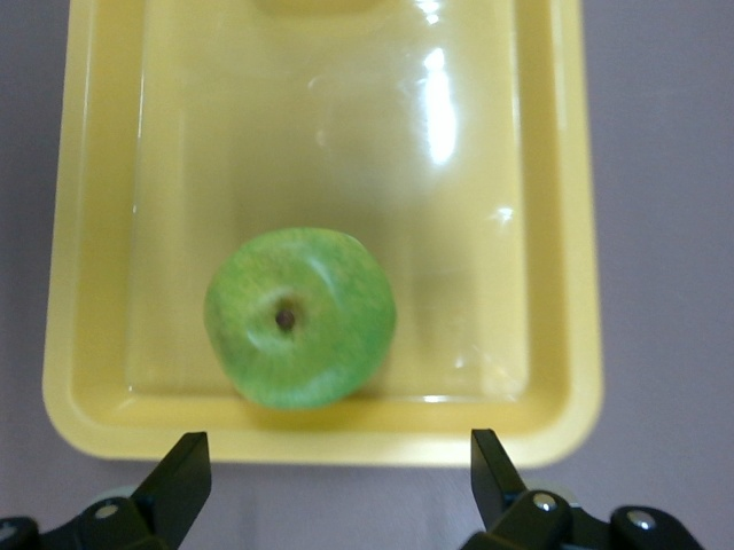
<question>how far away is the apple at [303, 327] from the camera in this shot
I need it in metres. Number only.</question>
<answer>0.167</answer>
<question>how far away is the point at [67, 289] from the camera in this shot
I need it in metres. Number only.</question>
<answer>0.209</answer>
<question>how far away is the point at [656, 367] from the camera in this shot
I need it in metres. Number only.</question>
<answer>0.224</answer>
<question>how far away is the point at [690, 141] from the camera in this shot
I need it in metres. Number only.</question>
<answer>0.237</answer>
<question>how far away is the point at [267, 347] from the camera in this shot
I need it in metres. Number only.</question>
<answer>0.167</answer>
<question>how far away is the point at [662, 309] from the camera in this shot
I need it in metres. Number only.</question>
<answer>0.227</answer>
